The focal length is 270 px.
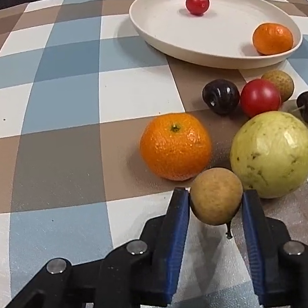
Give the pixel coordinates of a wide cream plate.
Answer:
[154, 25]

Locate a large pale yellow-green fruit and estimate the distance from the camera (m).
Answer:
(271,154), 0.143 m

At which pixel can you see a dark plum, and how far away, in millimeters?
[221,97], 215 millimeters

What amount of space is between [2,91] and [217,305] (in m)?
0.279

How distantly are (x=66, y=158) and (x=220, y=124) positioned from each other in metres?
0.130

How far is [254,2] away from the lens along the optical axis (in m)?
0.352

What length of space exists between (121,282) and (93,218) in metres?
0.109

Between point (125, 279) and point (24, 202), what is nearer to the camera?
point (125, 279)

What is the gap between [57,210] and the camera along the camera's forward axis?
6.89 inches

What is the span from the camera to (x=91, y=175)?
19.3 cm

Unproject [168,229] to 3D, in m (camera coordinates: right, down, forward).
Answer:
(0.004, 0.026, 0.091)

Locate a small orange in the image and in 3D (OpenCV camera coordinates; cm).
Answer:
(273, 39), at (12.9, -12.8, 25.6)

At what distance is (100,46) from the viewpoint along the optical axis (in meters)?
0.302

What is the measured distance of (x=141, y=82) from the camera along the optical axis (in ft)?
0.848

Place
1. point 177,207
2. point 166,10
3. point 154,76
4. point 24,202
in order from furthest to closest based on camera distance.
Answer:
point 166,10 → point 154,76 → point 24,202 → point 177,207

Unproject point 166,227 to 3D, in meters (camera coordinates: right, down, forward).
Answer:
(0.004, 0.026, 0.092)

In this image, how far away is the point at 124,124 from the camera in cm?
22.3

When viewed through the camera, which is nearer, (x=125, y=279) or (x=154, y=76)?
(x=125, y=279)

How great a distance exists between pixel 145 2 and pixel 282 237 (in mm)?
353

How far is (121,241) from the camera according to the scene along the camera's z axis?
16.3 centimetres

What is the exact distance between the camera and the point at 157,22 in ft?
1.079

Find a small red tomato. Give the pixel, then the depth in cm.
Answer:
(198,4), 33.1 cm

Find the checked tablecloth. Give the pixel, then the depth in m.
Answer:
(6, 99), 0.246 m
